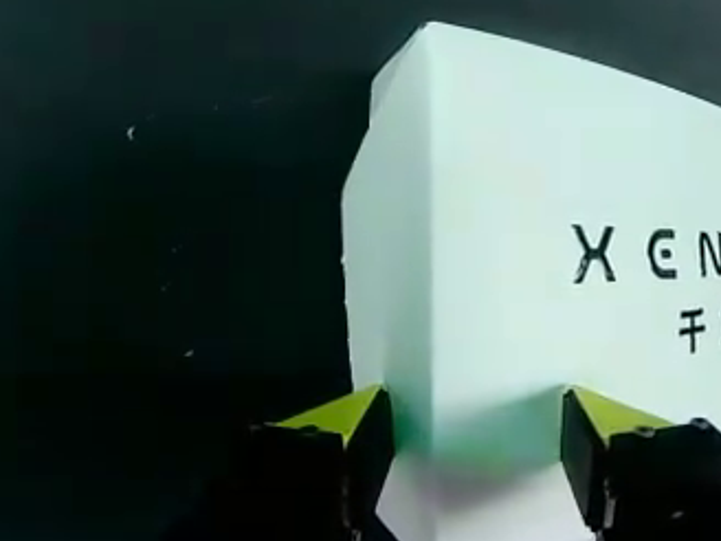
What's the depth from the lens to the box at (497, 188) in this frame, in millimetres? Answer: Looks like 102 millimetres.
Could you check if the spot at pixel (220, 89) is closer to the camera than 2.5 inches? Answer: no
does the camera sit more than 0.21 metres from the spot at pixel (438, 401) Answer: no
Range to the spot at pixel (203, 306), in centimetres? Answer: The spot at pixel (203, 306) sits about 12.8 centimetres away.
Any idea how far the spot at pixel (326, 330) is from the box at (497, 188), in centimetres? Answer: Roughly 6.5 centimetres in a straight line.
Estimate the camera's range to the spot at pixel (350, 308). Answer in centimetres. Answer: Its depth is about 13.5 centimetres.
